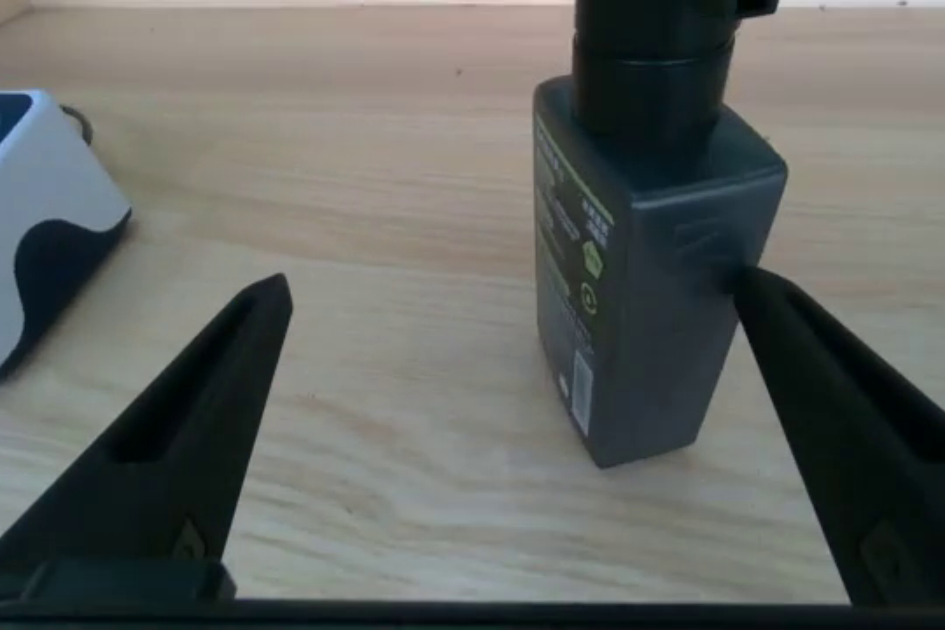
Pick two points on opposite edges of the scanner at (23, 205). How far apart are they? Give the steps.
Actual size ≈ 10.8 cm
Edge pixels: (23, 91), (23, 356)
Size in the image = 356 - 91 = 265 px
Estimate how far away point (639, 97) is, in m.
0.103
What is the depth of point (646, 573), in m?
0.151
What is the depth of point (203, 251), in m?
0.260
